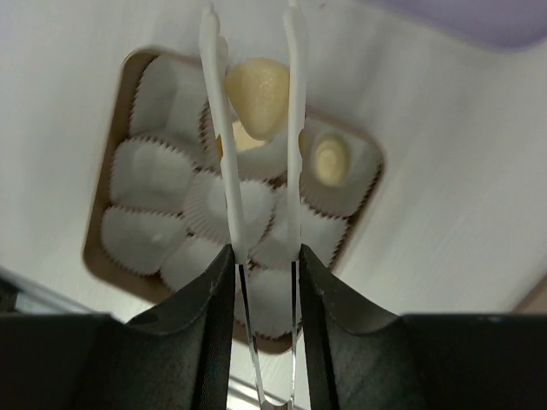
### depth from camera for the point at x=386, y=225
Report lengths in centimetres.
27.9 cm.

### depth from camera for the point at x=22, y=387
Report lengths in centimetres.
3.0 cm.

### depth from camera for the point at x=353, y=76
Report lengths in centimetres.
25.0 cm.

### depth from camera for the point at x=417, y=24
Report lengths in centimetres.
23.3 cm.

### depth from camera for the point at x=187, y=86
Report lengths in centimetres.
25.4 cm.

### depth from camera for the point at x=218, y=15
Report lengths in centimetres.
25.0 cm.

